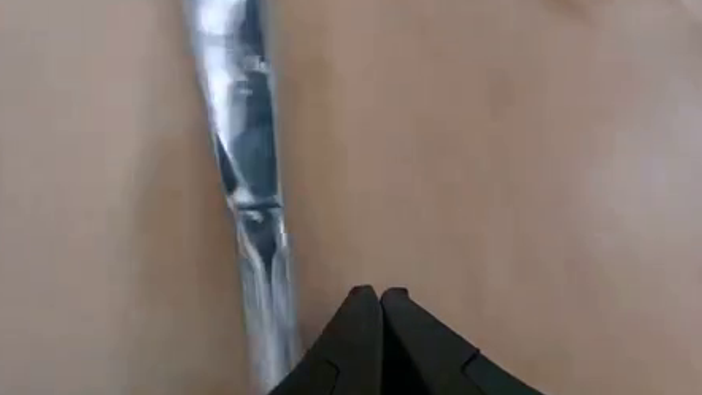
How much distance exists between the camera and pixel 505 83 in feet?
0.529

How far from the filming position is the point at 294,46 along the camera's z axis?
14.9 cm

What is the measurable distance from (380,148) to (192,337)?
0.068 meters

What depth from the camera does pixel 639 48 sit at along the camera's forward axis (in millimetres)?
184

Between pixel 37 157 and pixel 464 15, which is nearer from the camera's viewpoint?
pixel 37 157

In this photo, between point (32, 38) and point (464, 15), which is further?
point (464, 15)

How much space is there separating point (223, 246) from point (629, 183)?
0.119m

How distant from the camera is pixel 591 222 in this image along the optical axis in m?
0.144

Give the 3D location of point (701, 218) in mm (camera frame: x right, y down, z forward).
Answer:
(104, 6, 154)

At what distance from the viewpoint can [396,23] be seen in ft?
0.533

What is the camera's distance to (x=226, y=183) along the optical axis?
0.402ft

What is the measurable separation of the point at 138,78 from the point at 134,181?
0.100 feet

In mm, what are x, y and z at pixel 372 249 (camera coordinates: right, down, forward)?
(5, 13, 125)

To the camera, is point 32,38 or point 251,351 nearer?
point 251,351

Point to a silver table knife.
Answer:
(243, 167)

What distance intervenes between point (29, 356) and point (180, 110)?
0.066m

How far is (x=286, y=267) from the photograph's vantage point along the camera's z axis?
11.7cm

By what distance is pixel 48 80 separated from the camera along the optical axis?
12.6cm
